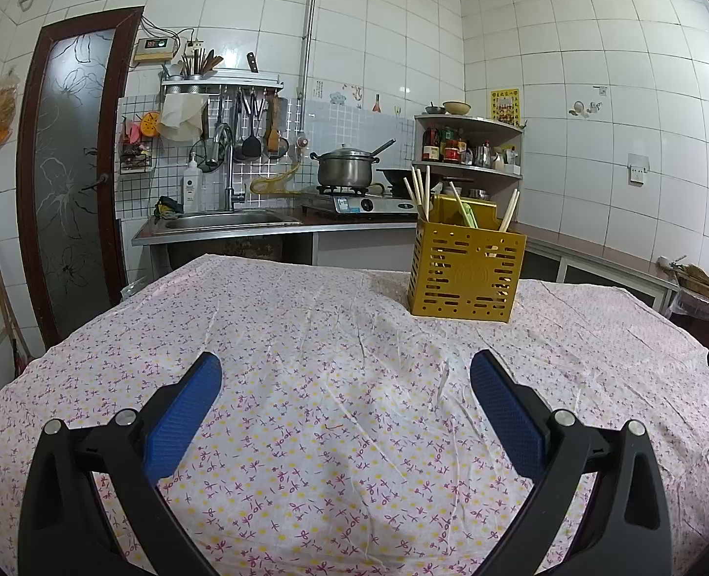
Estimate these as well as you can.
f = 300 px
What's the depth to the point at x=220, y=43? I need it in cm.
Around 102.4 cm.

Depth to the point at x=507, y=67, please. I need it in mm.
It's 1541 mm away.

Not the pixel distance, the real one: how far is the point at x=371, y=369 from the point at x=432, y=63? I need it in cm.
Roughly 225.8 cm in a straight line.

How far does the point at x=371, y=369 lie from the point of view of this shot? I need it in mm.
Depth: 290 mm.

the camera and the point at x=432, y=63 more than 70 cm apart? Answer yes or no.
yes

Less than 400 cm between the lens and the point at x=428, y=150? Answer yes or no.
yes

